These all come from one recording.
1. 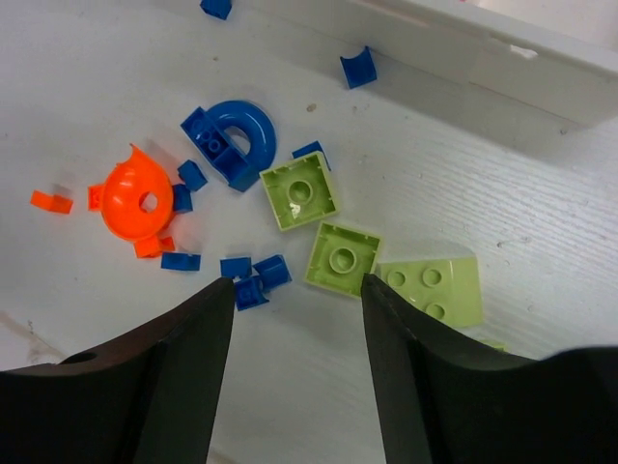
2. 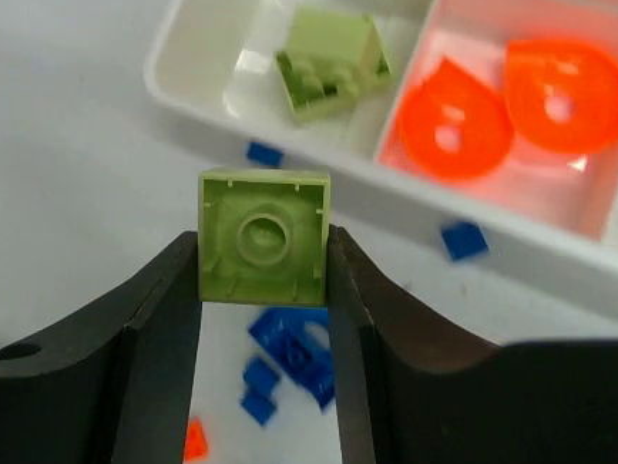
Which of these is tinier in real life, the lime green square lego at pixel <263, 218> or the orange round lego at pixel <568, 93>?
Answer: the lime green square lego
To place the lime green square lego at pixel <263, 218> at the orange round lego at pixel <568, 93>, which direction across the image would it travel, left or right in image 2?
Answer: right
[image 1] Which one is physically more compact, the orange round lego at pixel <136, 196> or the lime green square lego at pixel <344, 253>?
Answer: the lime green square lego
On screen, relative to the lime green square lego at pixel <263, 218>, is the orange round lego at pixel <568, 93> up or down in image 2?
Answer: up
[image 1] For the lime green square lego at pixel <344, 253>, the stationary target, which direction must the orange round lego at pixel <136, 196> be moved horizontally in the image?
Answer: right
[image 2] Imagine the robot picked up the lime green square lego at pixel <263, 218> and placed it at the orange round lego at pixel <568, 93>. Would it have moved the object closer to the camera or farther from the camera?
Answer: farther
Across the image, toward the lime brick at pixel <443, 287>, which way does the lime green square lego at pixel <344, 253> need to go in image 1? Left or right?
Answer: right
